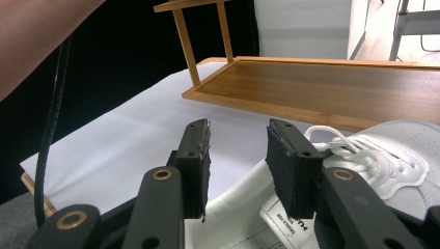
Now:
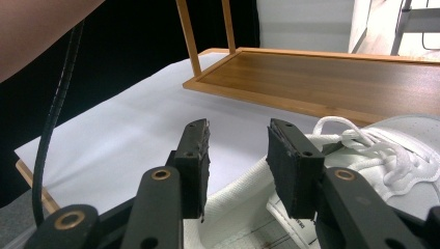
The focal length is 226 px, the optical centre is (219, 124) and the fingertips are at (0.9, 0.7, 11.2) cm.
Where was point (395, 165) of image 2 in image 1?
[376, 172]
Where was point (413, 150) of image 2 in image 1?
[399, 156]
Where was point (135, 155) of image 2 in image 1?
[135, 164]
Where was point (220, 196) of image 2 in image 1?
[217, 202]
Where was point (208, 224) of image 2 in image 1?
[203, 231]
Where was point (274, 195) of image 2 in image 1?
[267, 202]
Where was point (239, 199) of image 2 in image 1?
[233, 207]
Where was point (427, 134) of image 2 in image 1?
[414, 139]
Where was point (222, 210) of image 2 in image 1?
[216, 218]
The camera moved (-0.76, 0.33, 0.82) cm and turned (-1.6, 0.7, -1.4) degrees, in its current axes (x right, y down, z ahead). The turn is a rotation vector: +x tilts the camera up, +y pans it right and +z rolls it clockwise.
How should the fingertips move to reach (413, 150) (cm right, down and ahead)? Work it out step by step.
In image 1: (399, 156)
Lens distortion: small
With the camera's turn undone = (399, 156) rotated by (1.6, -0.7, 1.4) degrees = (393, 154)
Shift in x = 393 - 413 = -20 px
Pixels from centre = 393 - 219 = 174 px
Depth = (focal length × move right - pixels from centre × move ahead) / shift = (226 × (-0.76) - 174 × 0.82) / (-20) = (-171.76 - 142.68) / (-20) = -314.44 / (-20) = 15.7 cm
Right of the camera ≈ 13.6 cm
Down from the camera ≈ 1.9 cm
Offset = (right, down, depth) - fingertips = (13.6, 1.9, 15.7) - (0.9, 0.7, 11.2) = (12.7, 1.2, 4.5) cm
Between the fingers? no
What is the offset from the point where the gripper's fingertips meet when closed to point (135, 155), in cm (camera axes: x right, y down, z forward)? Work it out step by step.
In image 1: (135, 164)
Lens distortion: small
With the camera's turn undone = (135, 164) rotated by (1.6, -0.7, 1.4) degrees = (131, 156)
Shift in x = 131 - 135 = -4 px, too small to triangulate
Depth by eye ≈ 33.9 cm
Right of the camera = (x - centre x) × depth / focal length = (135 - 219) × 33.9 / 226 = -12.6 cm
Down from the camera = (y - centre y) × depth / focal length = (155 - 124) × 33.9 / 226 = 4.6 cm
Offset = (right, down, depth) - fingertips = (-12.6, 4.6, 33.9) - (0.9, 0.7, 11.2) = (-13.5, 3.9, 22.7) cm
Between the fingers? no
